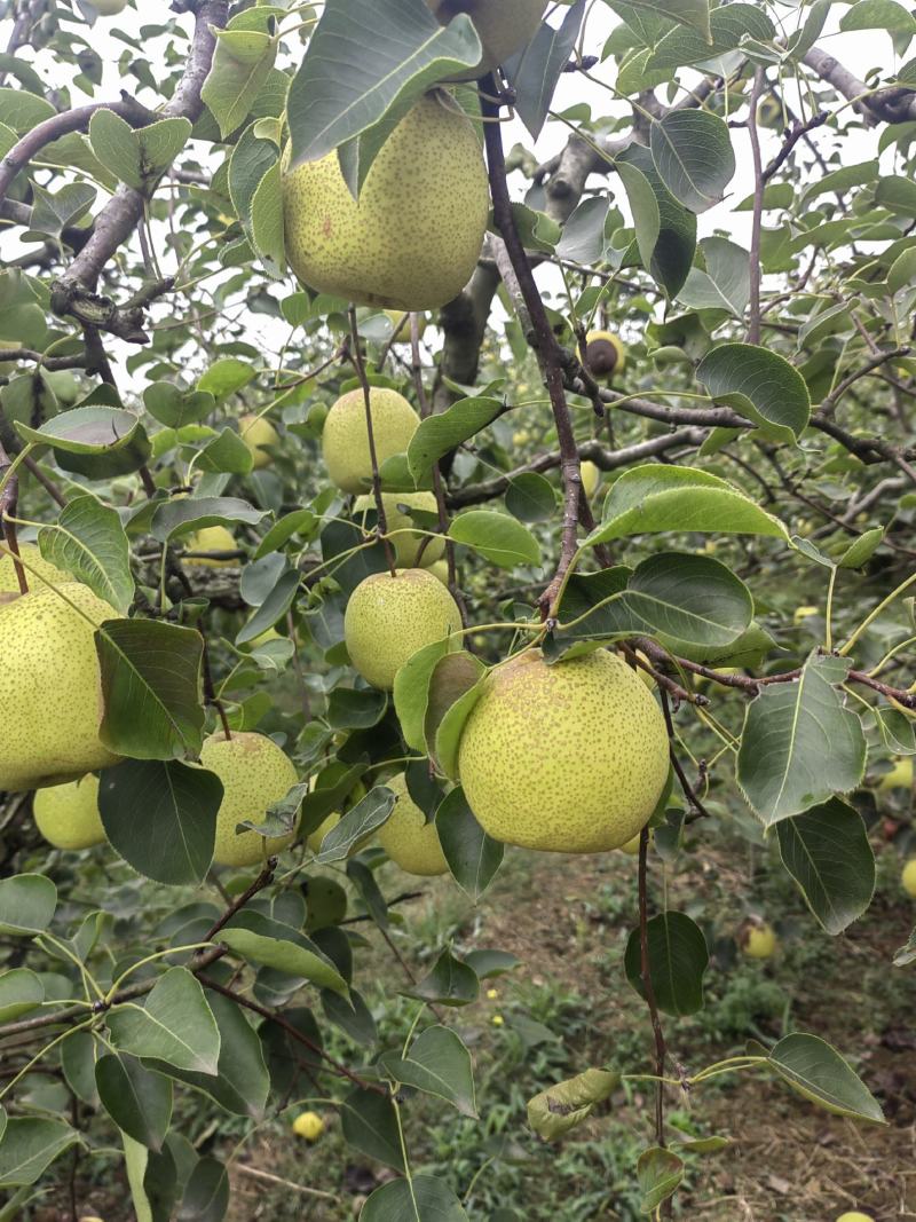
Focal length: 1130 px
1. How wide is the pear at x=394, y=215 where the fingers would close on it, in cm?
Roughly 8.1 centimetres.
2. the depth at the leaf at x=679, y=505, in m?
It's roughly 0.414 metres from the lens.
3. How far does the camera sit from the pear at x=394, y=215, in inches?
Around 18.9 inches.
